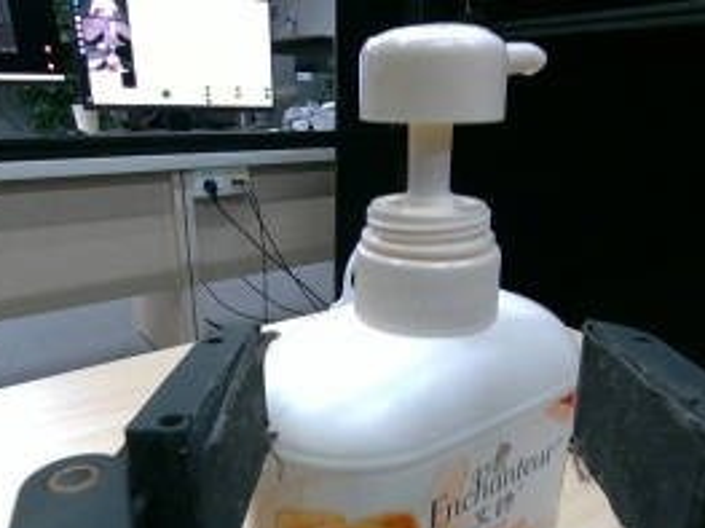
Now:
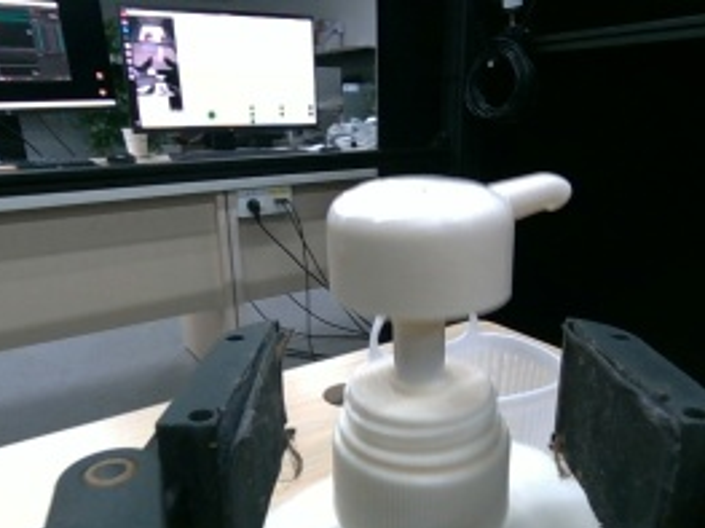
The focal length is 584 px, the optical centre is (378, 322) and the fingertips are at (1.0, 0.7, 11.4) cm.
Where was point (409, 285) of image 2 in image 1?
[431, 96]
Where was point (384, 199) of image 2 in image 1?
[409, 31]
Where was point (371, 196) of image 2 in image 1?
[397, 30]
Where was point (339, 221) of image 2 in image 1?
[370, 45]
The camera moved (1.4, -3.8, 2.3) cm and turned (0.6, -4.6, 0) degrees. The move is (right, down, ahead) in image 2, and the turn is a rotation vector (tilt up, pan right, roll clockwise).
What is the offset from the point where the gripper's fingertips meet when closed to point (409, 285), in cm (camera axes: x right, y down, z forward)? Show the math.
Same point in image 1: (431, 96)
Lens distortion: small
Without the rotation = (431, 96) rotated by (-0.6, 4.6, 0) degrees = (478, 101)
Shift in y = 101 - 285 = -184 px
Pixels from centre = 101 - 322 = -221 px
Depth = (focal length × move down - pixels from centre × move ahead) / shift = (584 × (-3.8) - (-221) × 2.3) / (-184) = (-2219.2 - (-508.3)) / (-184) = -1710.9 / (-184) = 9.3 cm
Right of the camera = (x - centre x) × depth / focal length = (409 - 378) × 9.3 / 584 = 0.5 cm
Down from the camera = (y - centre y) × depth / focal length = (285 - 322) × 9.3 / 584 = -0.6 cm
From the fingertips = (right, down, depth) - fingertips = (0.5, -0.6, 9.3) - (1.0, 0.7, 11.4) = (-0.5, -1.3, -2.1) cm
Between the fingers? no
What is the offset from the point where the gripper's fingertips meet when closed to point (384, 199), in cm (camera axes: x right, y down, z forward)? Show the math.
Same point in image 1: (409, 31)
Lens distortion: small
Without the rotation = (409, 31) rotated by (-0.6, 4.6, 0) degrees = (456, 36)
Shift in y = 36 - 199 = -163 px
Pixels from centre = 36 - 322 = -286 px
Depth = (focal length × move down - pixels from centre × move ahead) / shift = (584 × (-3.8) - (-286) × 2.3) / (-163) = (-2219.2 - (-657.8)) / (-163) = -1561.4 / (-163) = 9.6 cm
Right of the camera = (x - centre x) × depth / focal length = (384 - 378) × 9.6 / 584 = 0.1 cm
Down from the camera = (y - centre y) × depth / focal length = (199 - 322) × 9.6 / 584 = -2.0 cm
From the fingertips = (right, down, depth) - fingertips = (0.1, -2.0, 9.6) - (1.0, 0.7, 11.4) = (-0.9, -2.7, -1.8) cm
Between the fingers? no
